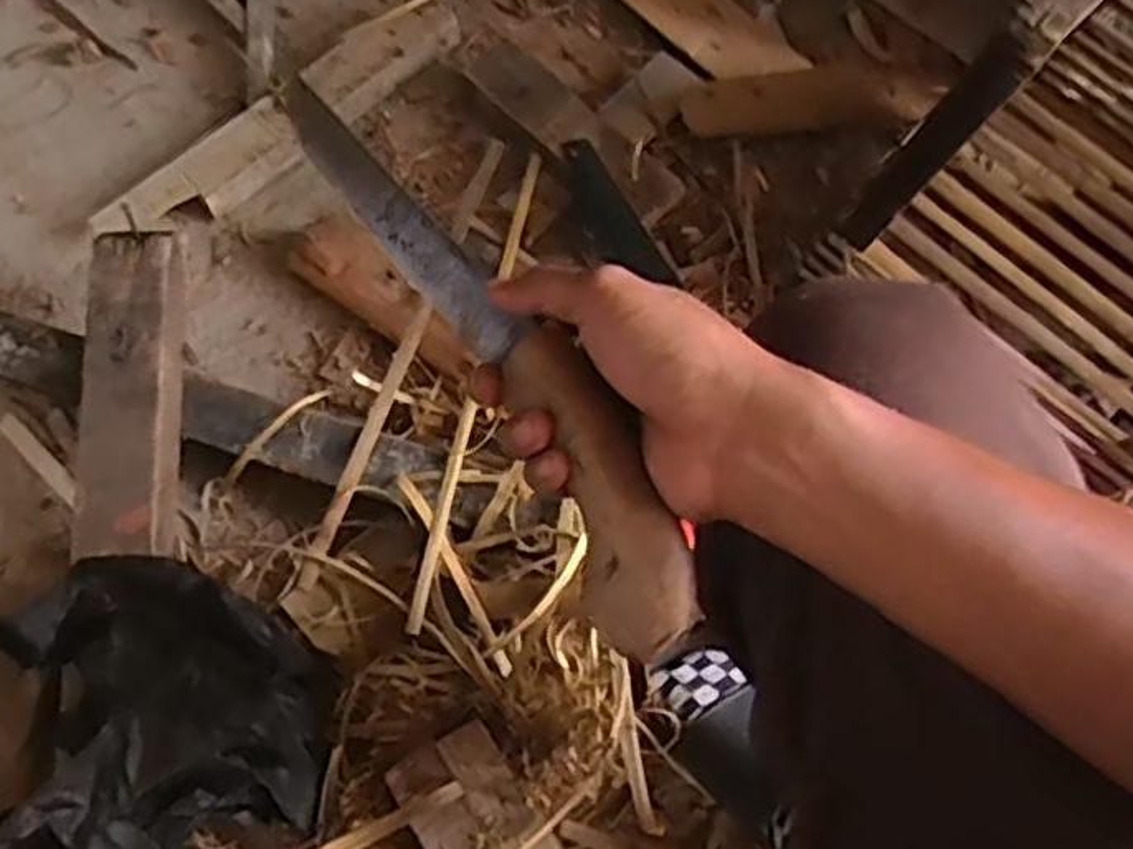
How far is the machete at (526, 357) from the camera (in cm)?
43.1
